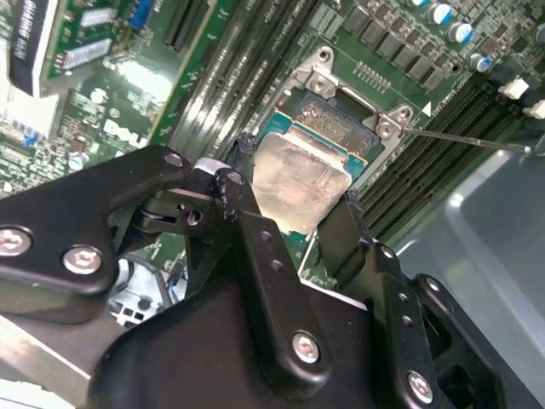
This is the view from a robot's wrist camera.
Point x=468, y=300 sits 6.9 inches from the camera.
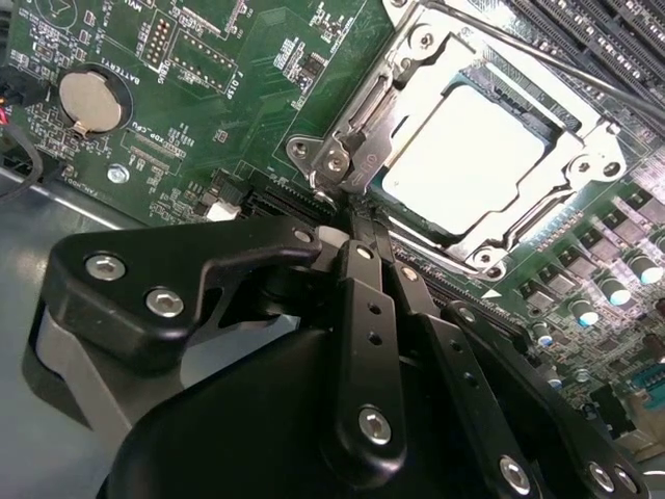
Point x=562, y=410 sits 3.6 inches from the camera.
